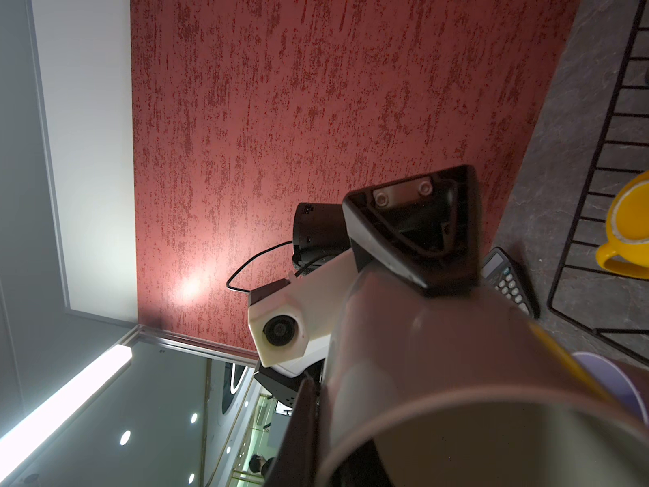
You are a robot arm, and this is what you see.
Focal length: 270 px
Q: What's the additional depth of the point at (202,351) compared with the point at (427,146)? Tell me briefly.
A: Around 20.3 cm, I think.
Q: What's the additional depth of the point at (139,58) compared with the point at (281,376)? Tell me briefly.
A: Around 23.5 cm, I think.
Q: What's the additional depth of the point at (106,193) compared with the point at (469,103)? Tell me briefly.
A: Around 13.3 cm, I think.
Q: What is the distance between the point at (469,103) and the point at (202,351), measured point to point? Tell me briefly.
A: Roughly 97.2 cm.
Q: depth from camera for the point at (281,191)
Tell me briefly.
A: Around 71.6 cm.
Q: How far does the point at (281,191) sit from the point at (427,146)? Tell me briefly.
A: About 37.6 cm, straight-line.
